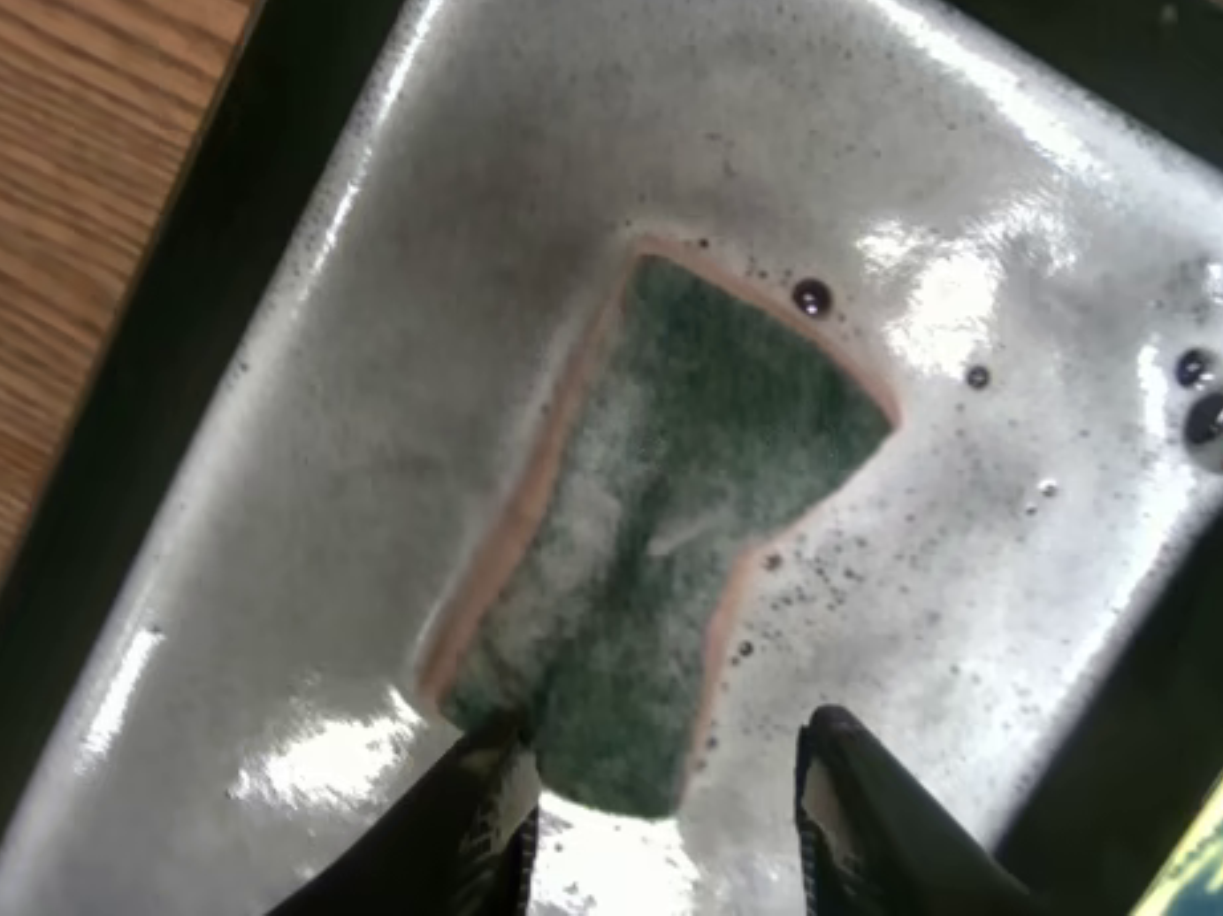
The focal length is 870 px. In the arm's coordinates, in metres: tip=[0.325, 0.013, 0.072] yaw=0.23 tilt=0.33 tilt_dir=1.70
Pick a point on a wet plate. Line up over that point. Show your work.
Wet plate: at (1155, 261)
Going straight down, the gripper lands at: (656, 592)
Error right in the image ≈ 0.092 m
Error up in the image ≈ 0.059 m
Image right, in the arm's axes = (cos(yaw), sin(yaw)) = (cos(0.23), sin(0.23)) = (0.974, 0.228)
Image up, in the arm's axes = (-sin(yaw), cos(yaw)) = (-0.228, 0.974)
Move = error right × image right + error up × image up = 0.092 × (0.974, 0.228) + 0.059 × (-0.228, 0.974) = (0.076, 0.078) m
Goal = tip + move = (0.325, 0.013) + (0.076, 0.078) = (0.401, 0.091) m
Distance to move = √(0.076² + 0.078²) = 0.109 m
Lined up before the move (within 0.02 m)? 0.109 ≥ 0.02, so no
